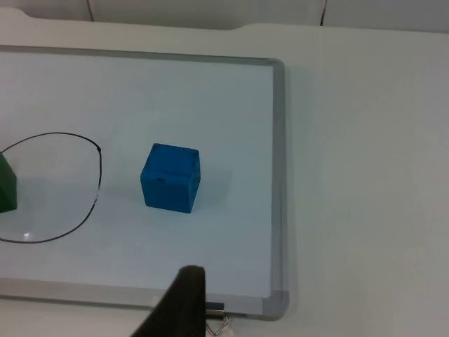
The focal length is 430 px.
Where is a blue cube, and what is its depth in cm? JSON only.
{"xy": [170, 177], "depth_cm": 42.5}
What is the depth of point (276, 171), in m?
0.500
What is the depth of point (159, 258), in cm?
42.6
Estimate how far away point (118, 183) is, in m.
0.487
